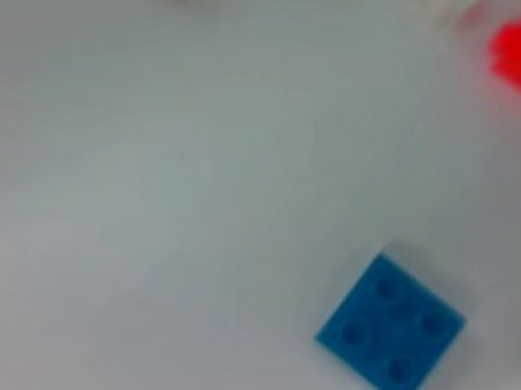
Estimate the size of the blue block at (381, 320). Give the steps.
Real span ≈ 3.1 cm
Endpoints: (348, 294), (437, 365)
Apparent span = √((437 − 348)² + (365 − 294)²) = 114 px
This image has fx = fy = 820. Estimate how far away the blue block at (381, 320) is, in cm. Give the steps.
Distance from the camera = focal length × real span / apparent span = 820 × 3.1 / 114 = 22.3 cm
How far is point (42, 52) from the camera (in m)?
0.255
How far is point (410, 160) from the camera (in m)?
0.251
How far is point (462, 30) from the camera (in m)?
0.258
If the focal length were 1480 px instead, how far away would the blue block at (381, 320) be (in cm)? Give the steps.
Distance from the camera = focal length × real span / apparent span = 1480 × 3.1 / 114 = 40.2 cm
